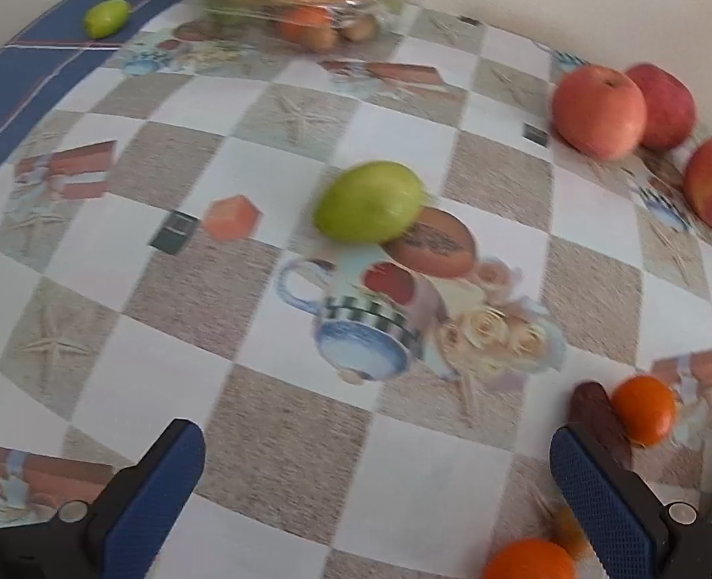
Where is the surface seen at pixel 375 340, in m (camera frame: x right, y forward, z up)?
(0.009, 0.194, -0.024)

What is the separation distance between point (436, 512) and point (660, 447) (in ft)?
0.443

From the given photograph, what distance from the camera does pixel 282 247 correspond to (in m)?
0.212

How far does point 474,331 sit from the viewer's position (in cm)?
19.9

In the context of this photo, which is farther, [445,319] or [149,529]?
[445,319]

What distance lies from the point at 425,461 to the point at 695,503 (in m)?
0.172

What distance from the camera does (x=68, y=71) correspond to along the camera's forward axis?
11.37 inches

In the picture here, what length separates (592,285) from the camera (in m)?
0.211

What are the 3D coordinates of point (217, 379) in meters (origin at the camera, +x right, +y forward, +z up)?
(-0.063, 0.180, -0.040)

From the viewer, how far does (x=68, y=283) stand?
0.636 feet

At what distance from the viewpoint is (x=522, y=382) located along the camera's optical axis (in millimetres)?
188

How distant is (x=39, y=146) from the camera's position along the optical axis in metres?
0.239

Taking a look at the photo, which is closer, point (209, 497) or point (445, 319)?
point (209, 497)

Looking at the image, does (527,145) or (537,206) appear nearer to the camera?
(537,206)

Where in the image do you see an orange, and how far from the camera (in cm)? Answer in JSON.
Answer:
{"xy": [643, 410], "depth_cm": 15.2}

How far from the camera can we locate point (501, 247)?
0.219 m

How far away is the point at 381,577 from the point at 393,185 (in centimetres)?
17.4

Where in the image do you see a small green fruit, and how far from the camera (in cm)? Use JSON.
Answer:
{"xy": [107, 18], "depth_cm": 30.0}

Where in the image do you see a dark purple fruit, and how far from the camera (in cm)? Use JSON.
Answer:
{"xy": [594, 414], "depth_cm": 16.1}

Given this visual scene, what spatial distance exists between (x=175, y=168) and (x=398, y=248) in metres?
0.143
